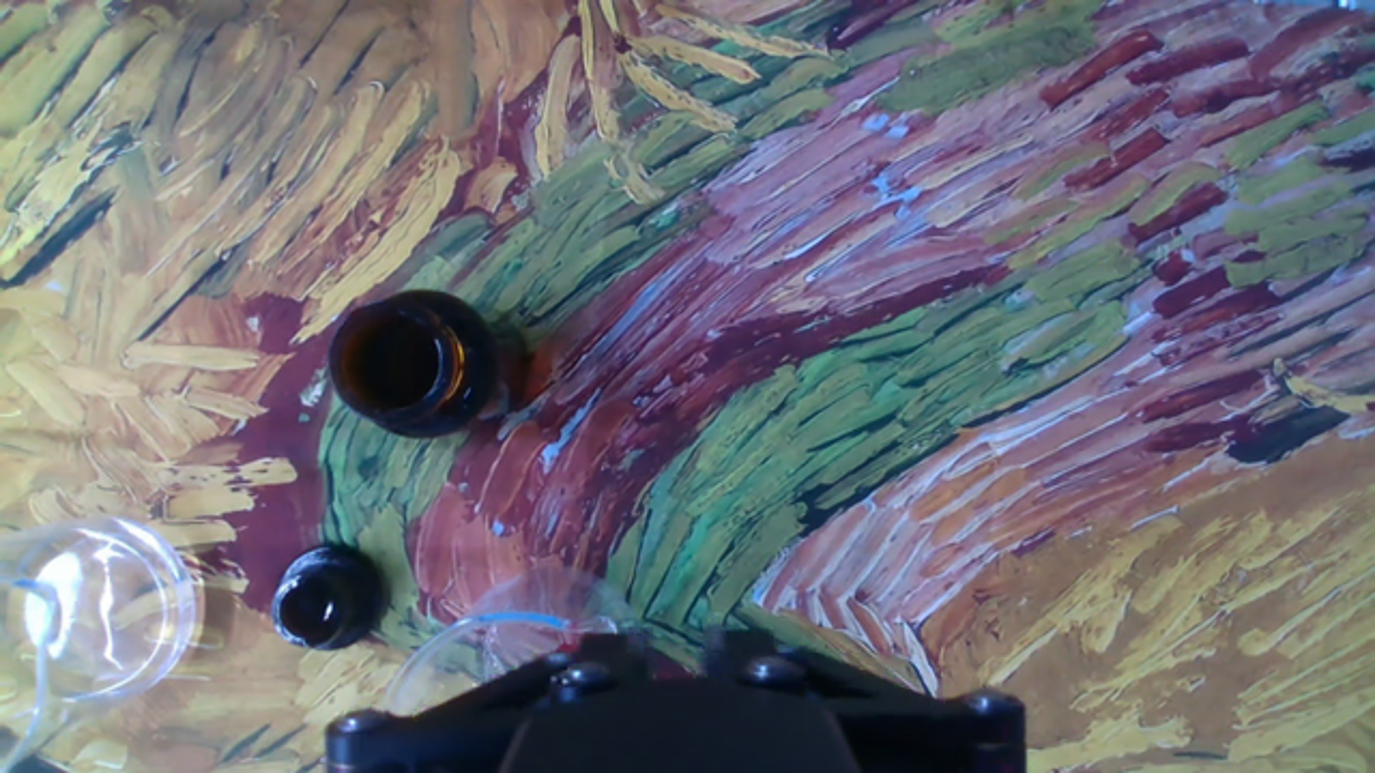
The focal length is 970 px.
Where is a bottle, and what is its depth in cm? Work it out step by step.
Pixel: (422, 368)
Edges: (393, 429), (458, 299)
Size in pixels = sqrt((458 - 393)^2 + (429 - 299)^2) = 145 px
Real size ≈ 5.3 cm
Distance from the camera = focal length * real size / size in pixels = 970 * 5.3 / 145 = 35.5 cm
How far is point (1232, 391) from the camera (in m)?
0.428
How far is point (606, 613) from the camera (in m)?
0.422
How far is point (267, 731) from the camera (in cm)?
42.4
